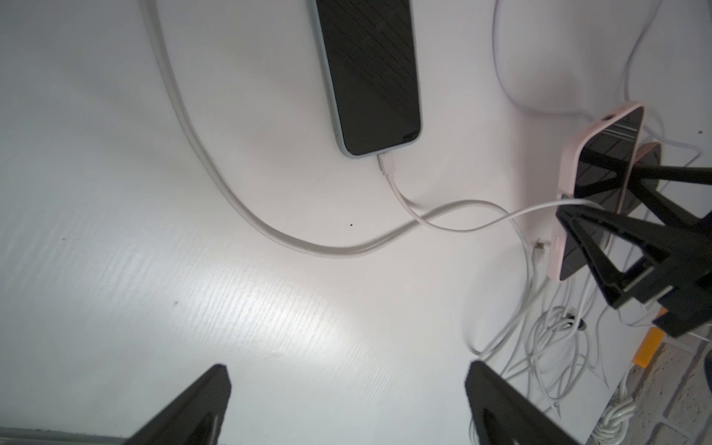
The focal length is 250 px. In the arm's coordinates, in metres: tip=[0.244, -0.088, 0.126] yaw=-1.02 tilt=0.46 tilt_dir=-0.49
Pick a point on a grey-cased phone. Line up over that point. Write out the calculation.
Grey-cased phone: pixel (370, 77)
Where the gripper would land: (293, 261)
Gap right in the image ≈ 0.062 m
Gap up in the image ≈ 0.129 m
Image right, in the arm's axes = (cos(yaw), sin(yaw)) = (cos(-1.02), sin(-1.02)) = (0.523, -0.852)
Image up, in the arm's axes = (-sin(yaw), cos(yaw)) = (0.852, 0.523)
Move = gap right · image right + gap up · image up = 0.062 · (0.523, -0.852) + 0.129 · (0.852, 0.523) = (0.142, 0.015) m
New position = tip + move = (0.244, -0.088) + (0.142, 0.015) = (0.386, -0.073) m
Distance to move = √(0.142² + 0.015²) = 0.143 m
Lined up before the move (within 0.02 m)? 0.143 ≥ 0.02, so no
